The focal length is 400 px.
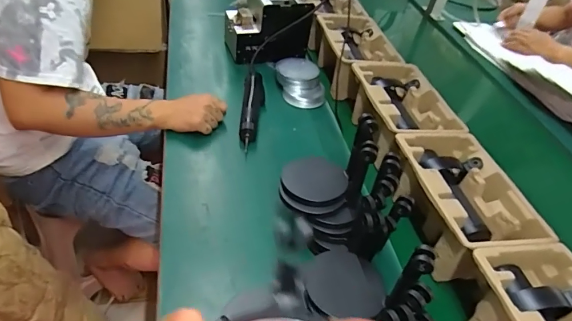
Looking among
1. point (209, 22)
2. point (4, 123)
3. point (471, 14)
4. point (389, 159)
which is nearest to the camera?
point (389, 159)

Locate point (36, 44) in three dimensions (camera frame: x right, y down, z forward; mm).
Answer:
(-391, -183, 591)

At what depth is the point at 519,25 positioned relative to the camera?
1.201 metres

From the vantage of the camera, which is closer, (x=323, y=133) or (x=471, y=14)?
(x=323, y=133)

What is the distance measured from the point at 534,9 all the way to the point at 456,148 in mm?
749

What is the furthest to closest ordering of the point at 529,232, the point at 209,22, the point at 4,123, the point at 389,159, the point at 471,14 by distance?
the point at 471,14 > the point at 209,22 > the point at 4,123 > the point at 529,232 > the point at 389,159

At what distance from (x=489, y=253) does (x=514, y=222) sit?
0.092 m

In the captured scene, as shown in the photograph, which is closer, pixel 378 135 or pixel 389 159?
pixel 389 159

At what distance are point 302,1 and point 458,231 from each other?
61.0 cm

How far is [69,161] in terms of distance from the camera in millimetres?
794

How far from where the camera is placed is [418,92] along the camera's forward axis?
79.2 cm

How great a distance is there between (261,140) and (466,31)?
2.795 feet

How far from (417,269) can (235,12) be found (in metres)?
0.736

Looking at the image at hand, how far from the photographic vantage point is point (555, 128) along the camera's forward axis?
1.057 metres

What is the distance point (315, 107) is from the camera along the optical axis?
2.796ft

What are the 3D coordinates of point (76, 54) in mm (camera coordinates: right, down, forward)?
(-350, -177, 633)

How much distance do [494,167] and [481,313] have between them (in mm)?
234

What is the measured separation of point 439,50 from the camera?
1.451 meters

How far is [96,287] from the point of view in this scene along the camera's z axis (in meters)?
1.099

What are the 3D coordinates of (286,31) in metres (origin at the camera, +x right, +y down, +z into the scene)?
(-0.001, -0.295, 0.895)

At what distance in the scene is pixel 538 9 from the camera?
45.62 inches

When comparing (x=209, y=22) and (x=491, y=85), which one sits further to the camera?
(x=491, y=85)

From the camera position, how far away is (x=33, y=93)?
610mm
